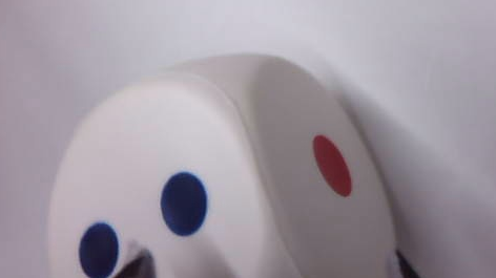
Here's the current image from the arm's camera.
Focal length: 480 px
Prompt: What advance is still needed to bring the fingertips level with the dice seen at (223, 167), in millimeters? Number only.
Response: 27

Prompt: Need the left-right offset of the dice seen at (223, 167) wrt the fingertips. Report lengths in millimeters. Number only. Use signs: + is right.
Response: -15

